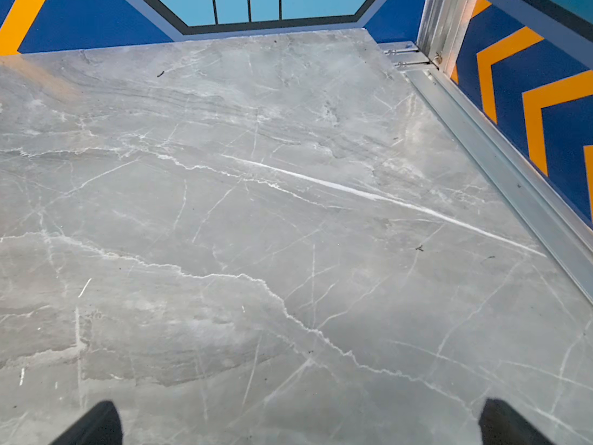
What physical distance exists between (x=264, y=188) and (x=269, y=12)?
0.805 feet

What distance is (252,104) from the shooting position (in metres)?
0.330

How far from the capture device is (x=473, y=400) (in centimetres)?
17.5

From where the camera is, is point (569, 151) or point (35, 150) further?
point (569, 151)

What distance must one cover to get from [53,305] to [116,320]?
37 millimetres

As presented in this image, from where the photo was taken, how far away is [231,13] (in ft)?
1.306

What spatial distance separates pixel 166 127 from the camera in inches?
12.02

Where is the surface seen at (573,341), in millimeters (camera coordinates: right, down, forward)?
(148, 59, 195)

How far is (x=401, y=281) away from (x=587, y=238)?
15.5 cm

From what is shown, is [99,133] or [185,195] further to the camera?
[99,133]

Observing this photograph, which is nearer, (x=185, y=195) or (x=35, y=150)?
(x=185, y=195)

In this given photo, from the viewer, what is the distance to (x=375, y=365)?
18.5cm

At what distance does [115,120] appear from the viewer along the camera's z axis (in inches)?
12.20

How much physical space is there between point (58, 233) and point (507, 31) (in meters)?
0.431

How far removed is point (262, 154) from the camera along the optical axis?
0.939 feet

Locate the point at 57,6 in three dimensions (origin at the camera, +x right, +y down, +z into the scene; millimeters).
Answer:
(-237, -201, 359)

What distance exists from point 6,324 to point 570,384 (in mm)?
288

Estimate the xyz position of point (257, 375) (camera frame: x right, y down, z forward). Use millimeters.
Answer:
(-19, 70, 181)

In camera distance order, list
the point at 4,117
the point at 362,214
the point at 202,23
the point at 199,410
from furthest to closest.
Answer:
the point at 202,23
the point at 4,117
the point at 362,214
the point at 199,410

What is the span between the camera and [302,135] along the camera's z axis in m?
0.302

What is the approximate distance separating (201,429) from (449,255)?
0.544 feet

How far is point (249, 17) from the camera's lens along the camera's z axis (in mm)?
405

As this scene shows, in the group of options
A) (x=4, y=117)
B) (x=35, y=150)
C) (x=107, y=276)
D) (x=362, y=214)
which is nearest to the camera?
(x=107, y=276)
